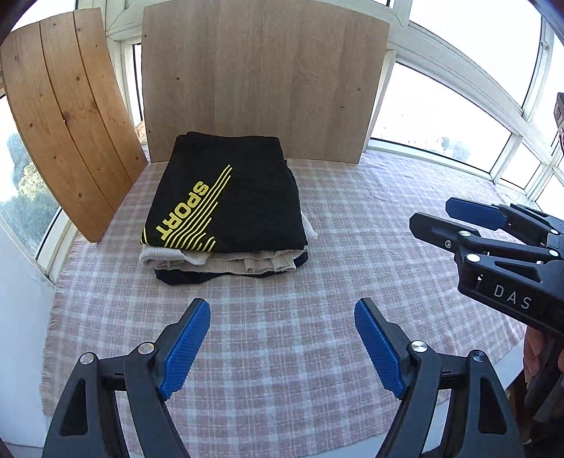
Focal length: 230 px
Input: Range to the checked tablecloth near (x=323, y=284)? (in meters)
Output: Maybe 0.324 m.
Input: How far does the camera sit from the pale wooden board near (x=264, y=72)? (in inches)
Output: I'd say 15.9 in.
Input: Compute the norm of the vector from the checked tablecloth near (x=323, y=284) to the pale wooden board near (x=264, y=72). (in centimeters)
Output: Close to 43.3 cm.
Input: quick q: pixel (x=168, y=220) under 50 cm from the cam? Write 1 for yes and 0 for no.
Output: 1
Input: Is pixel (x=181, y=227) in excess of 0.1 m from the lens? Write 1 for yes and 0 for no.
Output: 1
